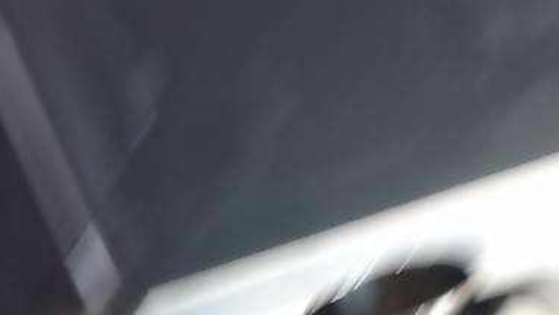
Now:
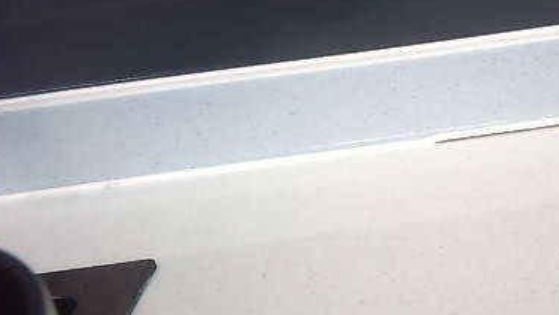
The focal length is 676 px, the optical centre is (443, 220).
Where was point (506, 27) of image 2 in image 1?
out of view
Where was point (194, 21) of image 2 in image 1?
[397, 167]
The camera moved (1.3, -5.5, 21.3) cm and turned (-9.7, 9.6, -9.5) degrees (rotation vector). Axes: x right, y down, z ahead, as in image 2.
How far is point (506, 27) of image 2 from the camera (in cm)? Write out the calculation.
In image 1: out of view, so can't triangulate
Depth ≈ 40.8 cm
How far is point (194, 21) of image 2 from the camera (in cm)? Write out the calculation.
In image 1: (397, 167)
Lens distortion: small
Without the rotation = (397, 167) rotated by (9.7, -9.6, 9.5) degrees = (298, 29)
Parallax in x = 298 − 194 = 104 px
Pixels from centre = 298 − 443 = -145 px
Depth = (focal length × move right − pixels from centre × move ahead) / parallax = (676 × 1.3 − (-145) × 21.3) / 104 = (878.8 − (-3088.5)) / 104 = 3967.3 / 104 = 38.1 cm
